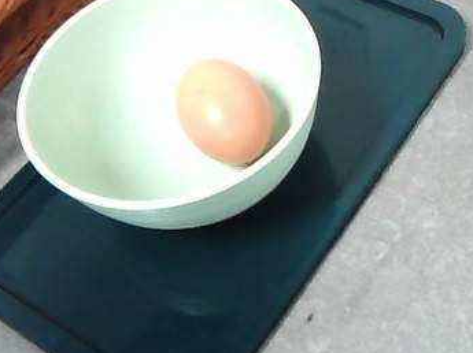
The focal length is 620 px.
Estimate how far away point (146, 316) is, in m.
0.28
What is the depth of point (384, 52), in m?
0.34
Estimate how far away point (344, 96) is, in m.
0.33
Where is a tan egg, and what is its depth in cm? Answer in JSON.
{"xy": [225, 108], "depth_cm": 28.1}
